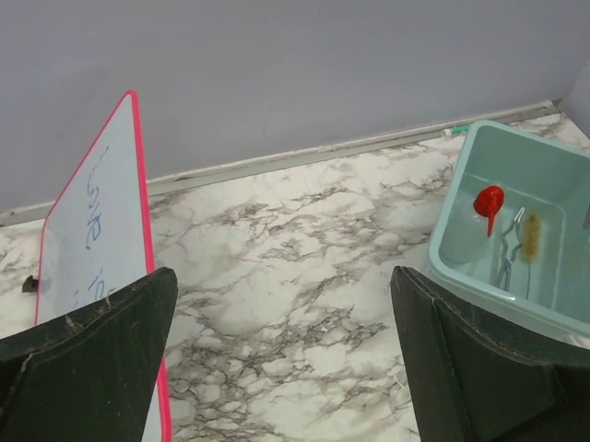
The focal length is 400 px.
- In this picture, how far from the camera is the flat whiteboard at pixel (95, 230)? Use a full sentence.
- The camera is separated from the flat whiteboard at pixel (95, 230) by 457 mm.
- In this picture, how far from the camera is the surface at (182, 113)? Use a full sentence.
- The camera is separated from the surface at (182, 113) by 619 mm.
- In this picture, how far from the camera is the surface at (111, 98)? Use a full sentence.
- The camera is separated from the surface at (111, 98) by 563 mm.
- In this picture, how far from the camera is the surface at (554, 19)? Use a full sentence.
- The camera is separated from the surface at (554, 19) by 672 mm.
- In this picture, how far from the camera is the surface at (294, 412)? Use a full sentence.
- The camera is separated from the surface at (294, 412) by 502 mm.
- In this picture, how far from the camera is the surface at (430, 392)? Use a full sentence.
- The camera is separated from the surface at (430, 392) by 105 mm.
